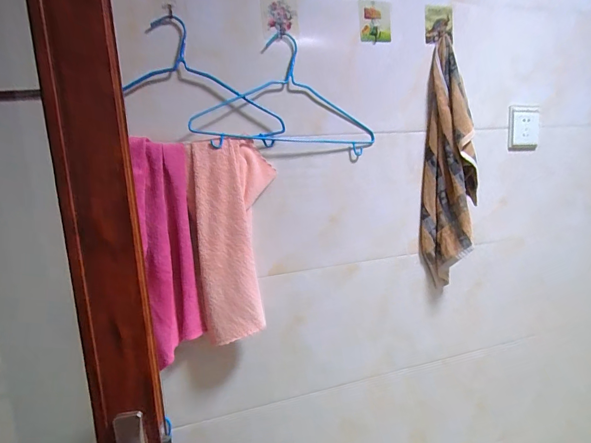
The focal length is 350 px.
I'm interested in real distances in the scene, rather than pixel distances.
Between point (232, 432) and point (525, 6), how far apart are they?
119.0 cm

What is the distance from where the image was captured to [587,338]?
1136 millimetres

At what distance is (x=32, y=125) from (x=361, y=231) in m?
1.070

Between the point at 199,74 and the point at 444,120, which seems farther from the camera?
the point at 444,120

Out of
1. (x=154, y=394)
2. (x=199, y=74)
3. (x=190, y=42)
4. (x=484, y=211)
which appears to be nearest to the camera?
(x=154, y=394)

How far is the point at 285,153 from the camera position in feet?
2.422

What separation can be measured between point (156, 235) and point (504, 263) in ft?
2.982

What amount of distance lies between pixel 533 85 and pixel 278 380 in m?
0.989

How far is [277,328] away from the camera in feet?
2.641

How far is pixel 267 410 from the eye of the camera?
807 millimetres

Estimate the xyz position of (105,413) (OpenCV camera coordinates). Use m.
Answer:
(-0.253, 0.256, 0.471)

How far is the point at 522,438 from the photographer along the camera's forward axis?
3.395 feet

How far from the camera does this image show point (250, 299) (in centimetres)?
69.0

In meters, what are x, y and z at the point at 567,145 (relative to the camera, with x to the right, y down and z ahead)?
(0.745, -0.208, 0.969)

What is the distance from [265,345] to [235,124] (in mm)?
488

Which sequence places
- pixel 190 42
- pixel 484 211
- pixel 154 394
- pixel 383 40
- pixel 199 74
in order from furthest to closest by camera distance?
pixel 484 211 > pixel 383 40 > pixel 190 42 > pixel 199 74 > pixel 154 394

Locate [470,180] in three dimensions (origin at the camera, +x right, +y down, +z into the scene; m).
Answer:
(0.421, -0.099, 0.850)

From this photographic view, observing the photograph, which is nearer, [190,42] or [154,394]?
[154,394]

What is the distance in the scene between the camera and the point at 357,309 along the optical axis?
33.64 inches

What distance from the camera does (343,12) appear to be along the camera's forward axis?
762 millimetres

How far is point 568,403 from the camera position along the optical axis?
1.103m

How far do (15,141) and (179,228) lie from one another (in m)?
0.977

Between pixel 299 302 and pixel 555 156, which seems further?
pixel 555 156
